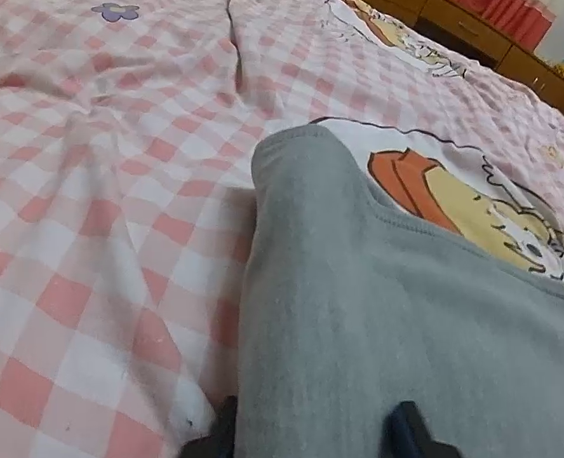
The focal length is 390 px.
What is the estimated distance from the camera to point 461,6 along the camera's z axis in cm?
182.0

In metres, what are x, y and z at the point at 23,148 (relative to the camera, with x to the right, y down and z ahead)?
(-0.138, -0.050, 0.174)

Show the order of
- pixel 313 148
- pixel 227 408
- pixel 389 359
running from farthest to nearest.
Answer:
pixel 313 148
pixel 389 359
pixel 227 408

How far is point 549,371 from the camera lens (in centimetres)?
14.0

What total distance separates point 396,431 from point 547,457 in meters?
0.082

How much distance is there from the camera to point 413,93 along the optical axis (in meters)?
0.435

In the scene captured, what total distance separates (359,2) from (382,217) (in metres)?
1.133

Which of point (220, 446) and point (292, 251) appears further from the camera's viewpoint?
point (292, 251)

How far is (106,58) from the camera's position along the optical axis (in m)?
0.275

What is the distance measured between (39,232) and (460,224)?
0.783ft

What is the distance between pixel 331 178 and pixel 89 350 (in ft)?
0.340

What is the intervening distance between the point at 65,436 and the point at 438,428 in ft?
0.374

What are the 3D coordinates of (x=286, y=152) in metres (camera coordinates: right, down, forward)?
(0.001, -0.031, 0.155)

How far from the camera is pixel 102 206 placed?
14.2cm

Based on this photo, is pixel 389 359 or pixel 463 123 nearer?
pixel 389 359

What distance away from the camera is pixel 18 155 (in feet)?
0.551

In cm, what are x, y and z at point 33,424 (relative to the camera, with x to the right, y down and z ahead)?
(-7.0, 4.8, 8.0)

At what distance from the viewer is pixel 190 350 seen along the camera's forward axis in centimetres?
11.5

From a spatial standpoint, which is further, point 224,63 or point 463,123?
point 463,123

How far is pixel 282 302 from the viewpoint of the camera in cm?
10.4

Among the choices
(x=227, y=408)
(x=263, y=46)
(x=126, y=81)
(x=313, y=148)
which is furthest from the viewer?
(x=263, y=46)

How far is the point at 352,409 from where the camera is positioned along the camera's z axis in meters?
0.089

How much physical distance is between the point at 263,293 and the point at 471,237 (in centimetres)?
18.0
